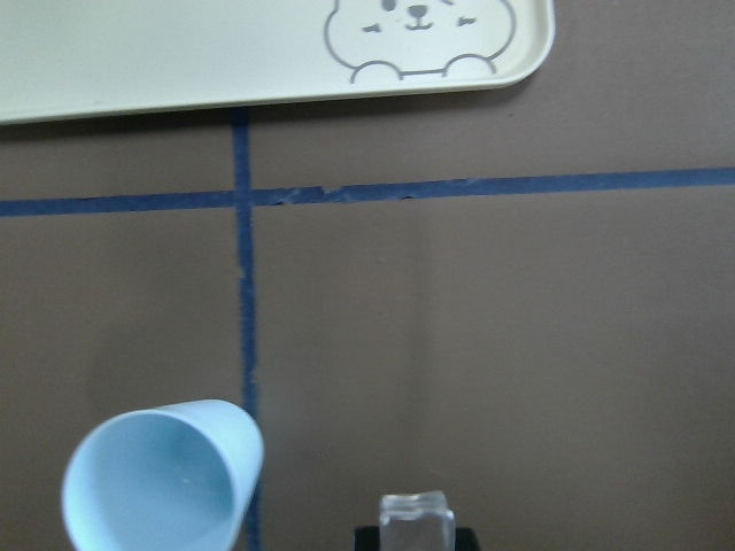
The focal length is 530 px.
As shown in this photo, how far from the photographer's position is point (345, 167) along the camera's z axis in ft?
1.029

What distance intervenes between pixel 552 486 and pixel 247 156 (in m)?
0.259

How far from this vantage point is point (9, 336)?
317 millimetres

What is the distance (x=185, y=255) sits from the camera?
31.5 centimetres

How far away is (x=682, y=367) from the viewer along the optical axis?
300 mm

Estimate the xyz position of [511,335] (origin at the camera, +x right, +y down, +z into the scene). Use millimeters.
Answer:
(82, 36, 305)

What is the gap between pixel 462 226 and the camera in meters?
0.309

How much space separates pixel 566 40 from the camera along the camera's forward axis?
0.312m

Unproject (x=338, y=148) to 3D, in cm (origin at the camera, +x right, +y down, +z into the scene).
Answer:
(-1.8, -7.4, 31.4)

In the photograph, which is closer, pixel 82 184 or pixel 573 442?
pixel 573 442

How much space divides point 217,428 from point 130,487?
0.235ft

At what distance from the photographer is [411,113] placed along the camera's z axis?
0.314m

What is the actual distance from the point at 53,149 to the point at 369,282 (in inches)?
8.21

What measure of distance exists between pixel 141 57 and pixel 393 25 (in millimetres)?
153

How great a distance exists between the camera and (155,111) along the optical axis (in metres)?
0.317

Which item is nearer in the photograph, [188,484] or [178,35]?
[188,484]

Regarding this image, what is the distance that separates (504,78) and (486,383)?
17.5cm

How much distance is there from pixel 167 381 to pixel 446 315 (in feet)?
0.551

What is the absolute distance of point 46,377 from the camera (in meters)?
0.315

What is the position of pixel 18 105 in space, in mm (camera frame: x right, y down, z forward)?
(-213, -103, 323)
